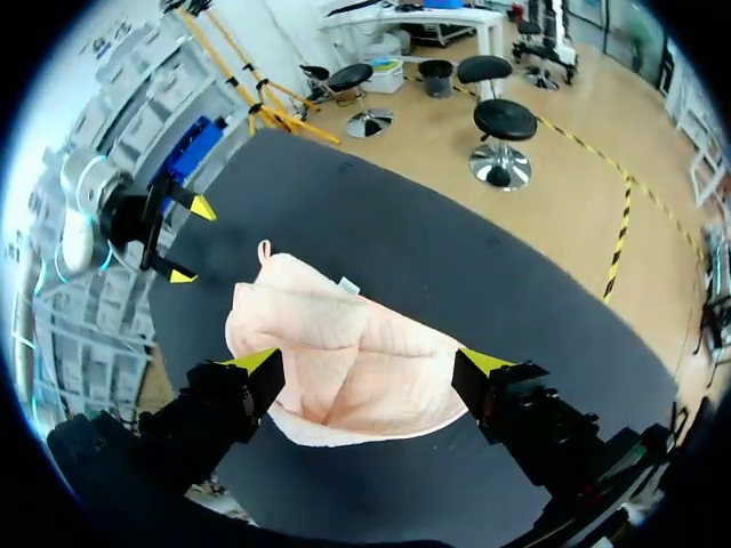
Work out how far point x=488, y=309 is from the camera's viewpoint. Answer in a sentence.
Point x=488, y=309 sits 25.6 cm from the camera.

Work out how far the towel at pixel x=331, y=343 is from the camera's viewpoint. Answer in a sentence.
The towel at pixel x=331, y=343 sits 27.8 cm from the camera.

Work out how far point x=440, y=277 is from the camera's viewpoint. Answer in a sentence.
Point x=440, y=277 sits 28.9 cm from the camera.

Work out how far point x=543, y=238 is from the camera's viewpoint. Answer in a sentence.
Point x=543, y=238 sits 92.9 cm from the camera.

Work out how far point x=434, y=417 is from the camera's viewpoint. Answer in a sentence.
Point x=434, y=417 sits 23.1 cm from the camera.

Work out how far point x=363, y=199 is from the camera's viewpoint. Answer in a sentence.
Point x=363, y=199 sits 37.0 cm from the camera.

